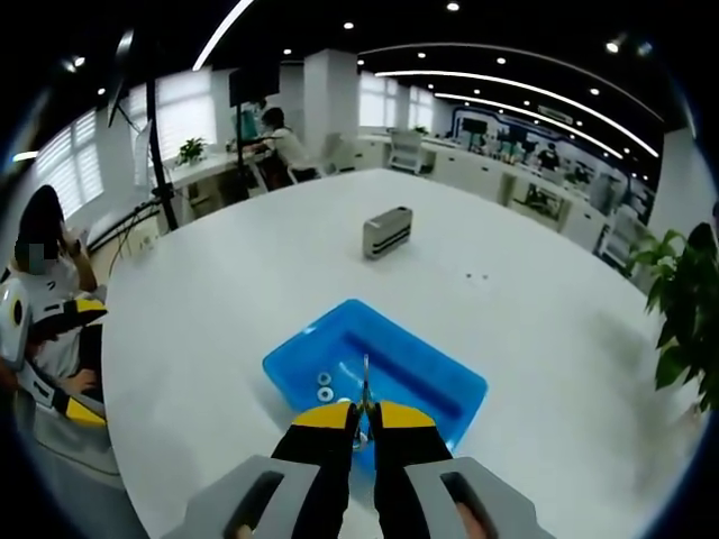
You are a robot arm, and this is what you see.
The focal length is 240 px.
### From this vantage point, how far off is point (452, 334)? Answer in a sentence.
Point (452, 334) lies at roughly 286 millimetres from the camera.

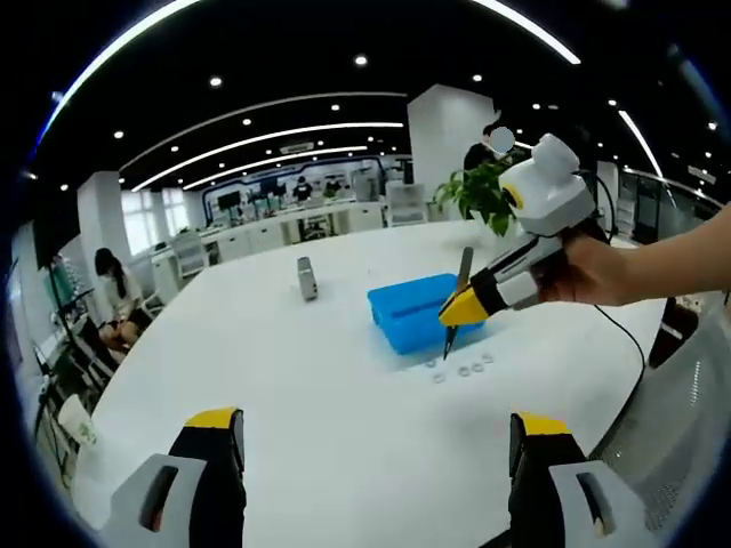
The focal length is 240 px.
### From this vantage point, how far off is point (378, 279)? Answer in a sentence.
Point (378, 279) lies at roughly 573 millimetres from the camera.

